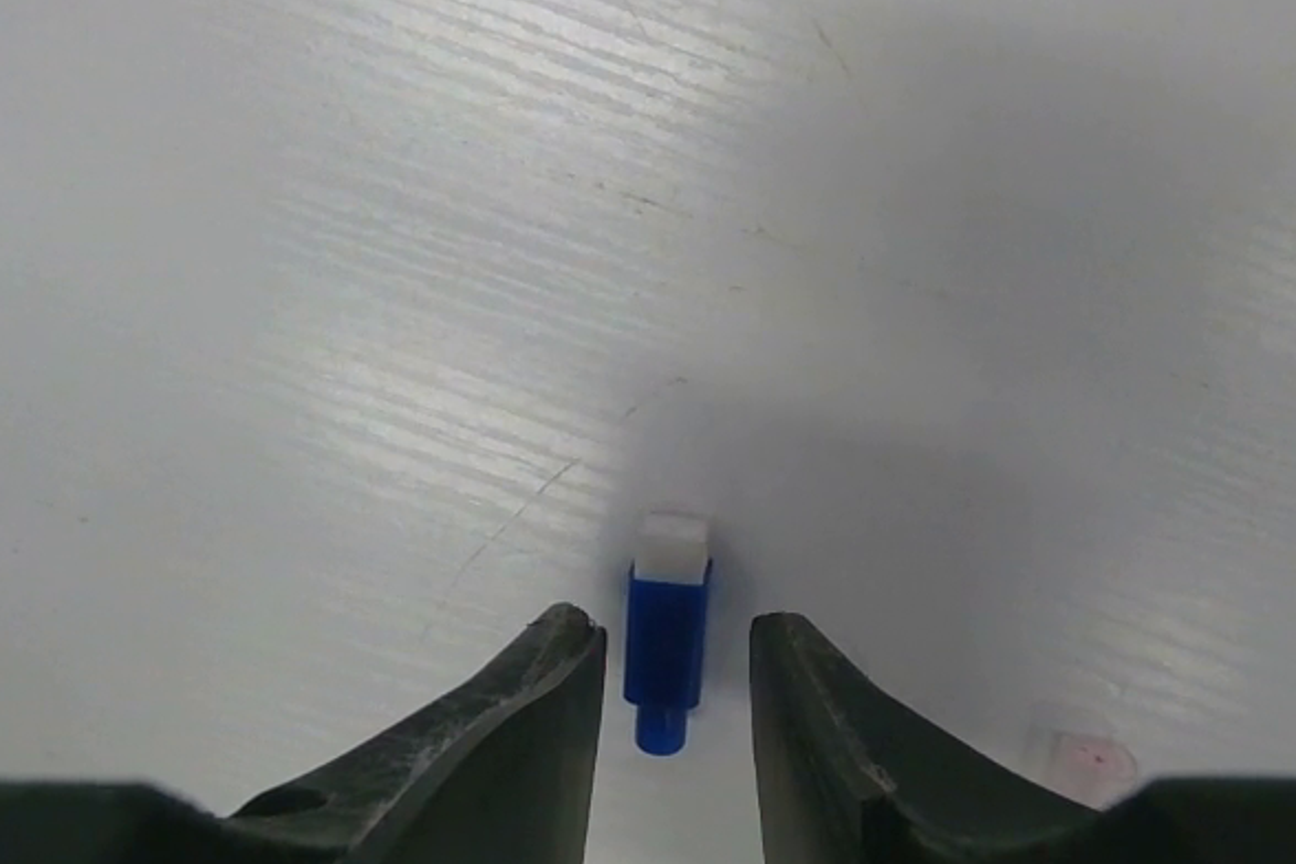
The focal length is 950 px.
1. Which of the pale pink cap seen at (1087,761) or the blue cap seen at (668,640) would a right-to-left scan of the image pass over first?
the pale pink cap
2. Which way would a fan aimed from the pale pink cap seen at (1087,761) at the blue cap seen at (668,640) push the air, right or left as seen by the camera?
left
